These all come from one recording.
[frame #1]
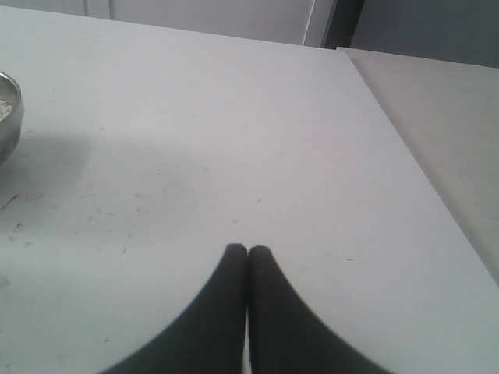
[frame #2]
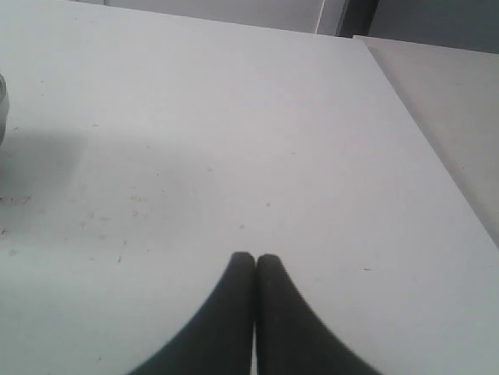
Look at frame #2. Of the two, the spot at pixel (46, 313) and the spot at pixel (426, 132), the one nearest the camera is the spot at pixel (46, 313).
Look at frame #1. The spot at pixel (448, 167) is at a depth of 46 cm.
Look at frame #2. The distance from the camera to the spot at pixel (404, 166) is 44 cm.
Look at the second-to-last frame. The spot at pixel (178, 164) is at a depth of 41 cm.
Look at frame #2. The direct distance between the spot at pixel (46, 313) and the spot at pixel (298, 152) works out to 27 cm.
